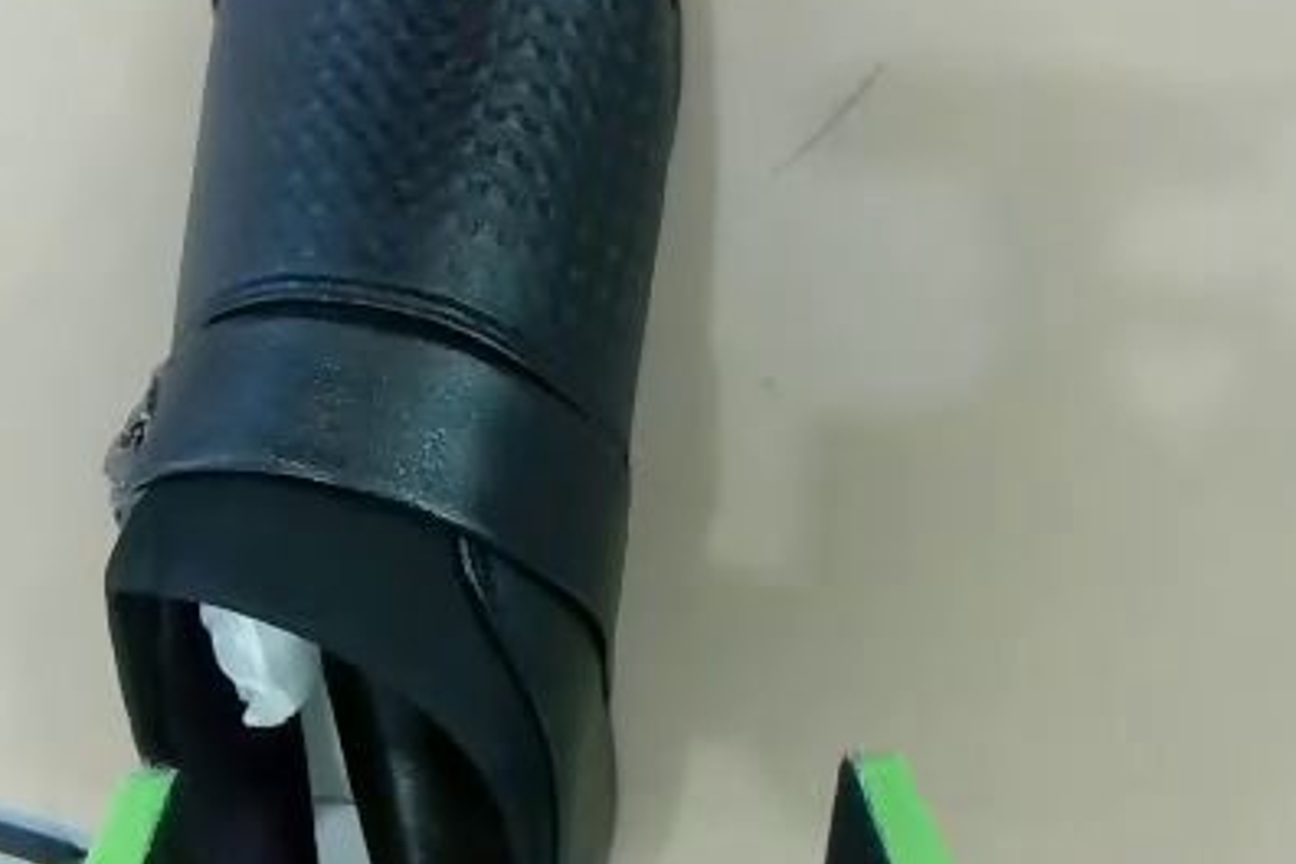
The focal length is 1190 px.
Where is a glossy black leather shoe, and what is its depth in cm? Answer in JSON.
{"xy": [378, 463], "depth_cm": 14.5}
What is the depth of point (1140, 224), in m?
0.187
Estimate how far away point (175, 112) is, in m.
0.235
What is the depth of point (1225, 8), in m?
0.172
